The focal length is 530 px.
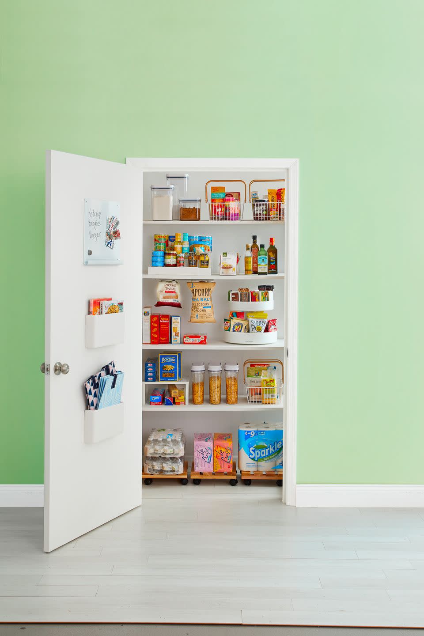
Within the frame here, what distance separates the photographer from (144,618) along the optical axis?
218 centimetres

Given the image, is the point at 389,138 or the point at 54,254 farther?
the point at 389,138

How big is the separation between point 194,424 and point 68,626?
74.4 inches

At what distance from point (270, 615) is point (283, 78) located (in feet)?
9.49

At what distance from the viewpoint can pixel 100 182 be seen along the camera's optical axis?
9.61 feet

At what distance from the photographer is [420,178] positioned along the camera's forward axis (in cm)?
327

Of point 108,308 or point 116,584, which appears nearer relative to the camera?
point 116,584

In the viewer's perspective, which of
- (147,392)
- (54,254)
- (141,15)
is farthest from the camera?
(147,392)

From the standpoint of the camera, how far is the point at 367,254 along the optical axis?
10.8 ft

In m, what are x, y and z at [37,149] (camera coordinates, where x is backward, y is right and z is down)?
(-3.20, -1.05, -1.02)

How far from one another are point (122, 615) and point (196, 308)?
1.95 metres

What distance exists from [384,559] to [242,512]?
87cm

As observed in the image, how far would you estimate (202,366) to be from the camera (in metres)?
3.66

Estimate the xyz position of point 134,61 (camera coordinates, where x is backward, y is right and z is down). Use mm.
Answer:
(-3219, -474, -1558)

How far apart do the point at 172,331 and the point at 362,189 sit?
1.53 meters

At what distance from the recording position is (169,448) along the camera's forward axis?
354cm

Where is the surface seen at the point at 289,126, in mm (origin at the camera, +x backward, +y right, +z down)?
(-3258, 477, -1177)

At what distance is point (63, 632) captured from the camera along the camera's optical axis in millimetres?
2107

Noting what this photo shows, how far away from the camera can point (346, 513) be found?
10.7 feet

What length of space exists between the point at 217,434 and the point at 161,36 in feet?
8.55

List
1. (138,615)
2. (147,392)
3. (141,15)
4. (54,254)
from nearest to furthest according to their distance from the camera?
(138,615), (54,254), (141,15), (147,392)

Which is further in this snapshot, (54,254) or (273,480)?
(273,480)

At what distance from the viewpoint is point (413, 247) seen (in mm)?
3289
